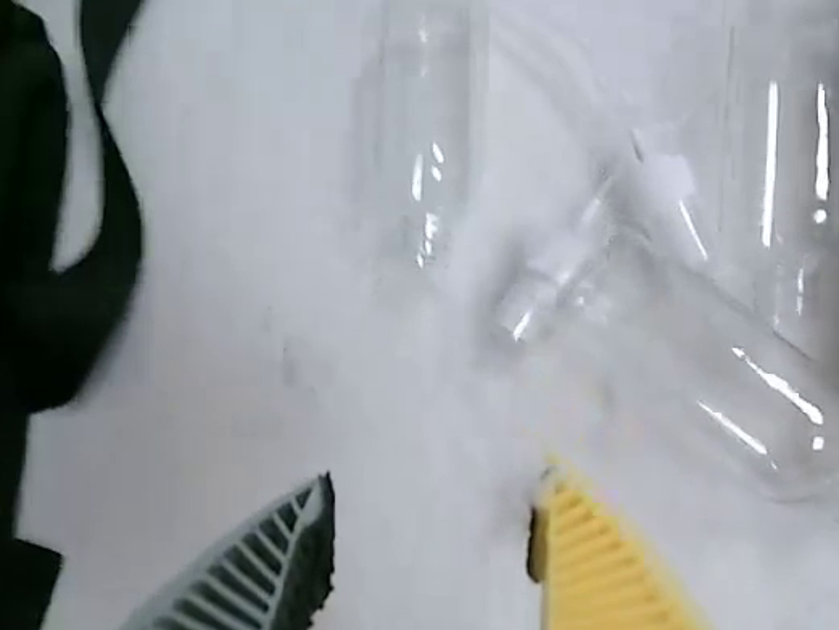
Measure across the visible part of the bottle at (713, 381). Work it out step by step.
Actual size: about 4.5 cm
Edge pixels: (684, 430), (753, 315)
Size in the image = sqrt((753 - 684)^2 + (430 - 315)^2) = 134 px
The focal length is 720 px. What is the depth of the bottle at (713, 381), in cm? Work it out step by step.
Distance from the camera = focal length * actual size / size in the image = 720 * 4.5 / 134 = 24.2 cm
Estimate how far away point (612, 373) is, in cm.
25.9
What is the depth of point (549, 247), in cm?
27.7
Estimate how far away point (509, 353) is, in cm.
27.3
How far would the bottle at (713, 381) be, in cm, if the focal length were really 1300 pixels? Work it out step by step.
Distance from the camera = focal length * actual size / size in the image = 1300 * 4.5 / 134 = 43.7 cm
